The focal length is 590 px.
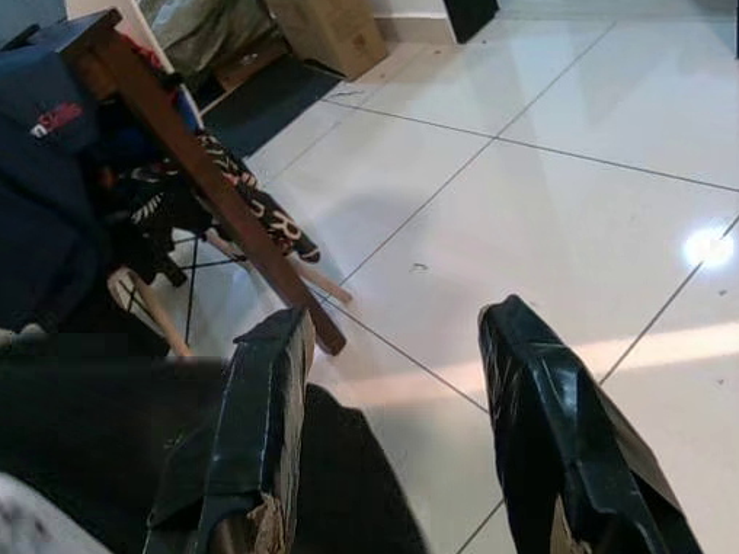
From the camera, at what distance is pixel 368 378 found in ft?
3.474

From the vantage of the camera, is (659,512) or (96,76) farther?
(96,76)

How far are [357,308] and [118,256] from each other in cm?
50.3

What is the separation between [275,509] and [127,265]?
832 millimetres

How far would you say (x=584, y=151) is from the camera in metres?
1.212

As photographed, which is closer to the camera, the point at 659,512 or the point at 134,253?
the point at 659,512

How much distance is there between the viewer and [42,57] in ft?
2.116

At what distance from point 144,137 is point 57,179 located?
22.8 cm

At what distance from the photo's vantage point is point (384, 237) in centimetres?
129.0

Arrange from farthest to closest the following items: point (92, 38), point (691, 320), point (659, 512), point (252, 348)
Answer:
point (691, 320)
point (92, 38)
point (252, 348)
point (659, 512)

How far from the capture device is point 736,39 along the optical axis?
3.879ft

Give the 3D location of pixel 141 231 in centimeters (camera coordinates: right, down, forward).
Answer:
(-32.6, -6.4, 82.6)

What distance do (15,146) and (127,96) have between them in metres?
0.167

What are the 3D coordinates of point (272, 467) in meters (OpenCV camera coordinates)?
(-0.011, 0.021, 0.065)

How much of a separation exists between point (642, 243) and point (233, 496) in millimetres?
1061

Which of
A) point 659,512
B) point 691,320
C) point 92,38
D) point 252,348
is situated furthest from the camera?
point 691,320

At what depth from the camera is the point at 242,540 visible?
0.061 meters

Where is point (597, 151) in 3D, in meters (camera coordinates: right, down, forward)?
(0.454, -0.250, 1.196)

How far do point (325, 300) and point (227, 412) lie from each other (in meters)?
1.173

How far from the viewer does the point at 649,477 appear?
0.215ft

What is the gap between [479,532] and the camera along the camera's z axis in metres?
0.813

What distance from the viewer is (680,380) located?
0.845 meters

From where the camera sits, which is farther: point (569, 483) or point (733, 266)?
point (733, 266)
